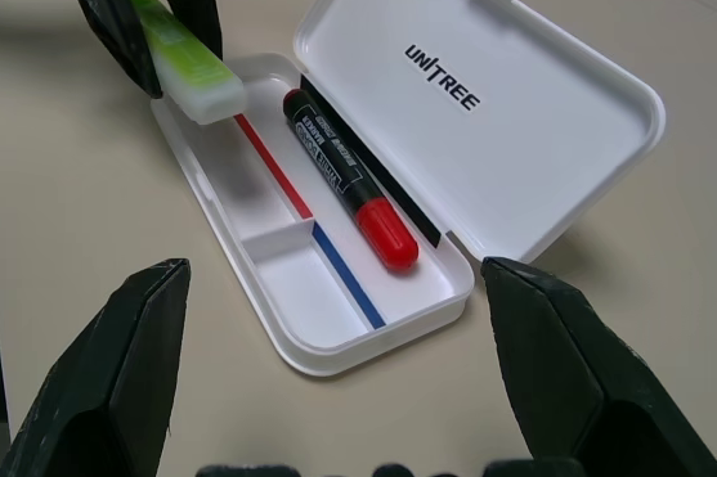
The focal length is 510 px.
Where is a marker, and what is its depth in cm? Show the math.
Position in the image: (346, 176)
Opposite edges: (334, 190), (365, 169)
Size in pixels = √((365 - 334)² + (190 - 169)²) = 37 px
True size ≈ 1.7 cm
Depth = focal length × true size / size in pixels = 510 × 1.7 / 37 = 23.4 cm
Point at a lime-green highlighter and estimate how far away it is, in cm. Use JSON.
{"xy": [200, 84], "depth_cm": 19.9}
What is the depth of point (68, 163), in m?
0.247
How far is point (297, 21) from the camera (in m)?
0.360
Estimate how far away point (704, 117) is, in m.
0.322
